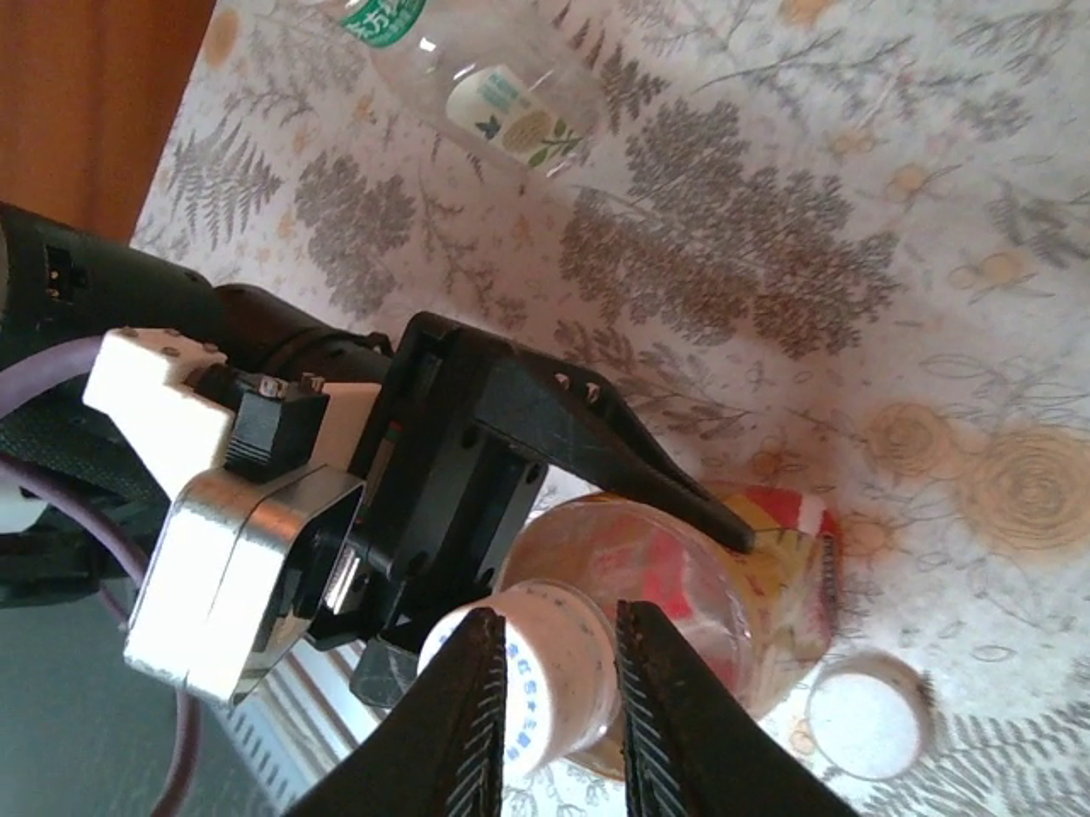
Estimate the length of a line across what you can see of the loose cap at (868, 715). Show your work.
Physical size: about 4.4 cm
Endpoints: (834, 762), (906, 666)
Size in the image = sqrt((906 - 834)^2 + (762 - 666)^2) = 120 px
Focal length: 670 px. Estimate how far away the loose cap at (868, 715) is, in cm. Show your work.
Distance from the camera = focal length * physical size / size in the image = 670 * 4.4 / 120 = 24.6 cm
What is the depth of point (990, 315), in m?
0.232
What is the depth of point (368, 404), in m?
0.177
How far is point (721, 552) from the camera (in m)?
0.147
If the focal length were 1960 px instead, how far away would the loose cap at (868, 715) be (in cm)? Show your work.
Distance from the camera = focal length * physical size / size in the image = 1960 * 4.4 / 120 = 71.9 cm
